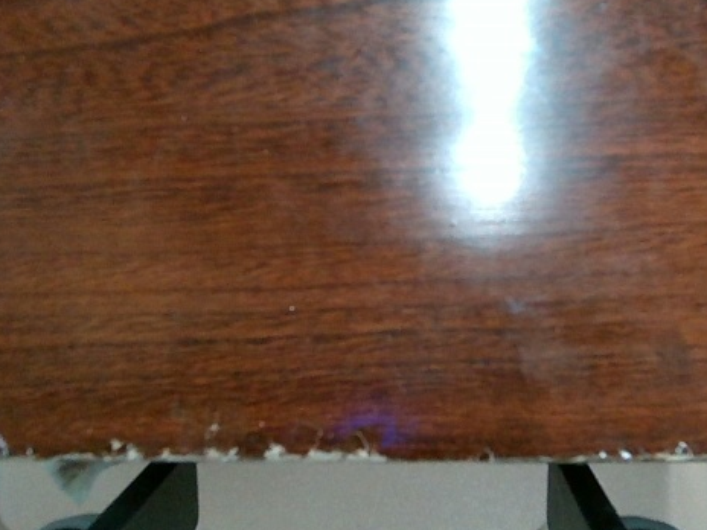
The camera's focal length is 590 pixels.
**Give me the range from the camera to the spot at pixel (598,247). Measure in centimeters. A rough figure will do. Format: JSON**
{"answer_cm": 10}

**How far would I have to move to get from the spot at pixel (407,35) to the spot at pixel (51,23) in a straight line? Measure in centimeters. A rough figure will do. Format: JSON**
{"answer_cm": 7}

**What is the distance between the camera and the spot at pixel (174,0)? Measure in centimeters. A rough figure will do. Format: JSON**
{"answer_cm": 12}

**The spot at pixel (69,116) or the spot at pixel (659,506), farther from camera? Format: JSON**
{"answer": "spot at pixel (659,506)"}

